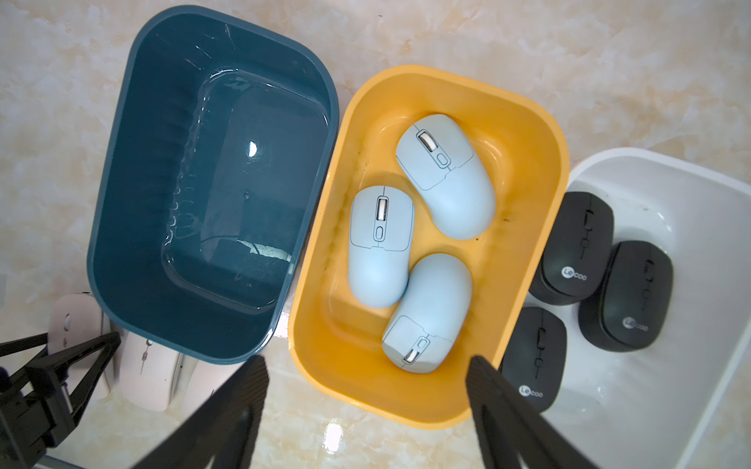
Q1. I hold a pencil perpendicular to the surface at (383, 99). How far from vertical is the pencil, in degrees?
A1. 83

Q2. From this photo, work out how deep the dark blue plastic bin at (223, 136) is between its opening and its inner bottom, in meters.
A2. 0.069

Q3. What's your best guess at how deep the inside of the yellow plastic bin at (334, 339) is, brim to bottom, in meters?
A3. 0.064

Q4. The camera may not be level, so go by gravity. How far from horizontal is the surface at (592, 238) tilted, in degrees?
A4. 16

